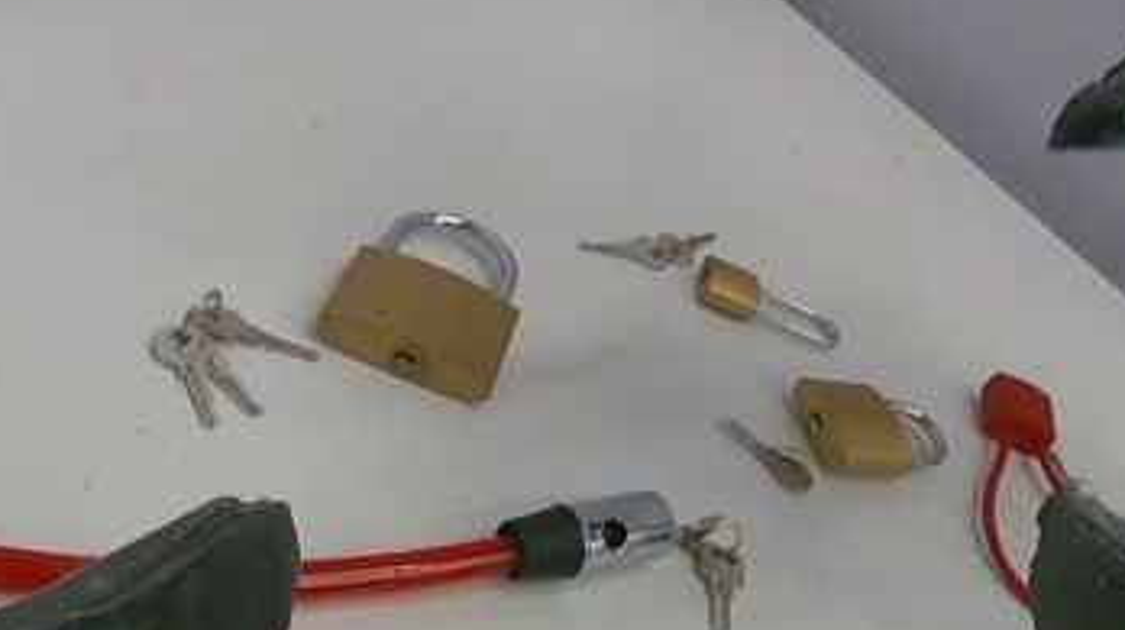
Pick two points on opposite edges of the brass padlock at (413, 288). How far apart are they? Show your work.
Physical span ≈ 6.6 cm
Opposite edges: (349, 261), (513, 331)
Span in the image = √((513 − 349)² + (331 − 261)²) = 178 px
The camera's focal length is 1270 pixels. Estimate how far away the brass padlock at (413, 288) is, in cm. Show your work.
Distance = focal length × physical span / span in the image = 1270 × 6.6 / 178 = 47.1 cm
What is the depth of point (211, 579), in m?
0.125
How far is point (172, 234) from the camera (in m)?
0.463
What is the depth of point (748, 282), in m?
0.590
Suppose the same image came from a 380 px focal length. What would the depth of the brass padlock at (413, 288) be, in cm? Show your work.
Distance = focal length × physical span / span in the image = 380 × 6.6 / 178 = 14.1 cm
